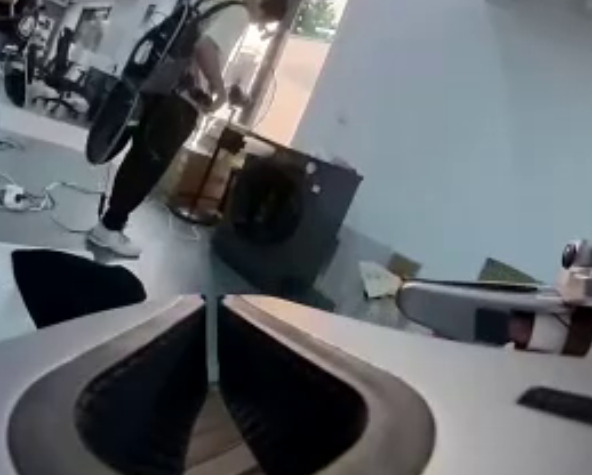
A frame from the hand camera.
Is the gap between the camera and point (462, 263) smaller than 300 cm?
Yes.
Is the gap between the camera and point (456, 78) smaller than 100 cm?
No.
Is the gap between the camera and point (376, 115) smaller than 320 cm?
Yes.
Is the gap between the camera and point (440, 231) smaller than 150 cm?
No.
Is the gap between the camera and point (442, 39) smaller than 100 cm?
No.
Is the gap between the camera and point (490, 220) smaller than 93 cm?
No.
